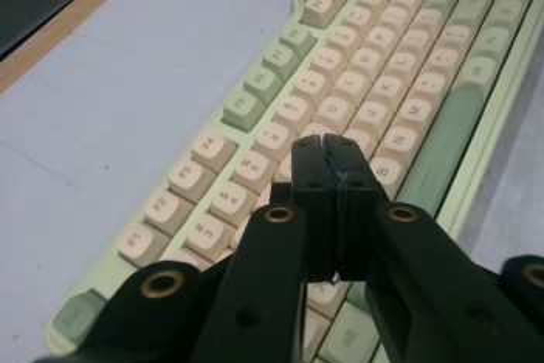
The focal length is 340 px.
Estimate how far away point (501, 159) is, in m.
0.174
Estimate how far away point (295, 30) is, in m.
0.198
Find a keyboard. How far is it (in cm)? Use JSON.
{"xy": [395, 73], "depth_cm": 17.9}
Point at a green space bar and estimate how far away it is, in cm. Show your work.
Position in the image: (430, 176)
Opposite edges: (426, 140), (461, 156)
Apparent size = √((461 - 426)² + (156 - 140)²) = 38 px
Physical size ≈ 1.7 cm
Distance from the camera = focal length · physical size / apparent size = 340 · 1.7 / 38 = 15.2 cm
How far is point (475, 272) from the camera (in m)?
0.060
